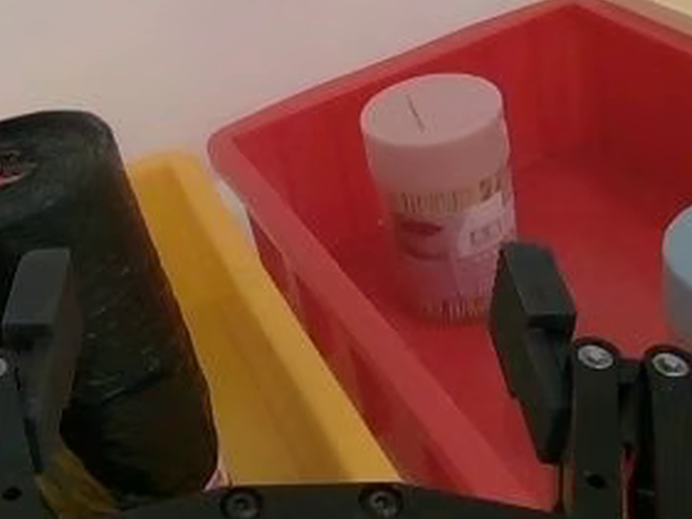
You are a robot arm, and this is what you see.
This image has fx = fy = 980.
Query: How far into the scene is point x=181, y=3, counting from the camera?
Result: 44.4 cm
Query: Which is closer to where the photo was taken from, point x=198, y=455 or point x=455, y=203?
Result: point x=198, y=455
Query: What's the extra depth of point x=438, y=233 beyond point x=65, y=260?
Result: 18.2 cm
